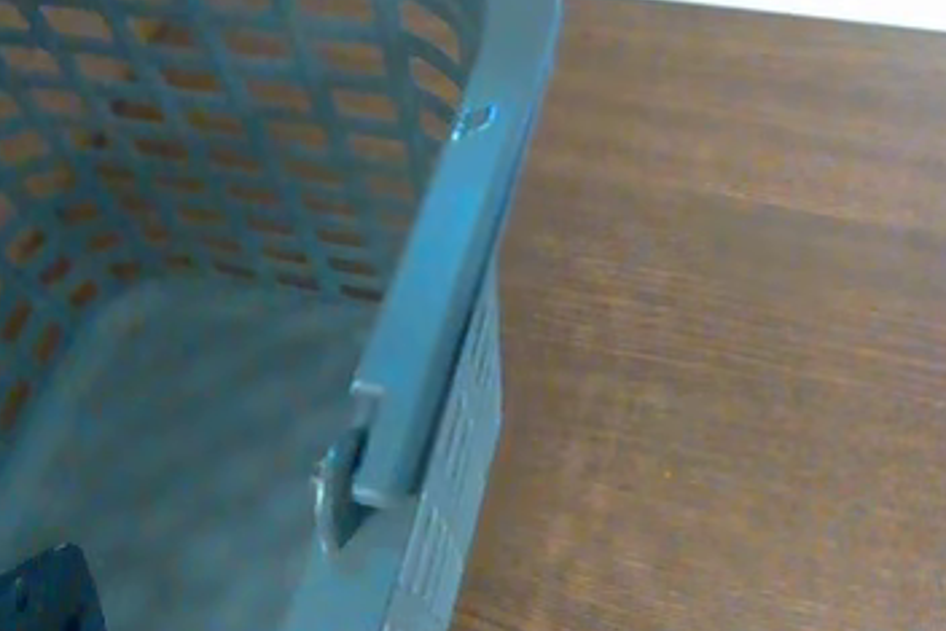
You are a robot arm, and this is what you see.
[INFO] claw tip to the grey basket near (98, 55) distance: 32 centimeters
